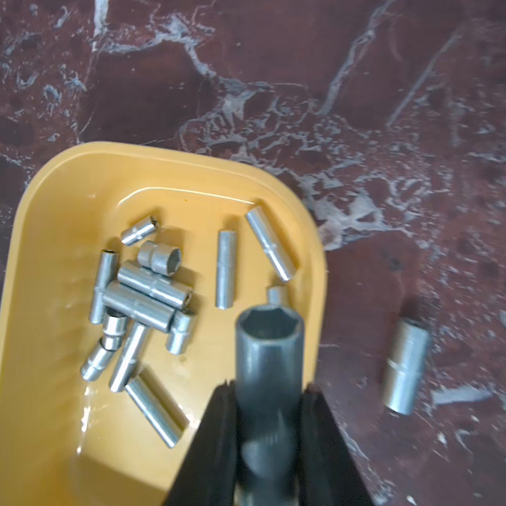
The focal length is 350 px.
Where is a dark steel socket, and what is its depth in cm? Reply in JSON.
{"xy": [270, 355], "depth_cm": 7.6}
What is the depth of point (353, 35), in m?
0.22
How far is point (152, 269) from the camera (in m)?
0.23
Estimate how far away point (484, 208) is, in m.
0.21
